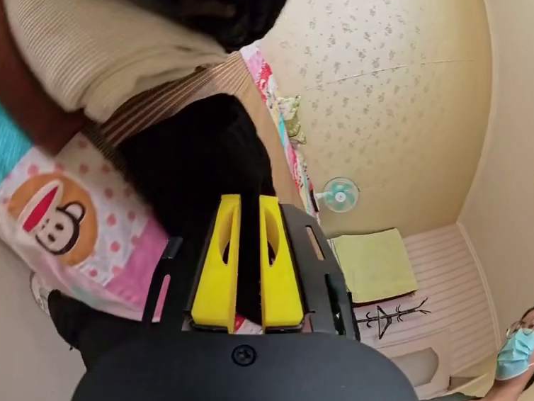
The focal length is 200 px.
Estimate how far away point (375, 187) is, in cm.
250.0
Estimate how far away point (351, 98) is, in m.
1.741
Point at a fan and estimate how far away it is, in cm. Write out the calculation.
Position in the image: (341, 193)
Edge pixels: (327, 207), (353, 182)
Size in pixels = sqrt((353 - 327)**2 + (207 - 182)**2) = 36 px
Actual size ~ 42.4 cm
Depth = focal length * actual size / size in pixels = 200 * 42.4 / 36 = 235.6 cm
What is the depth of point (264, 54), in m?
1.545
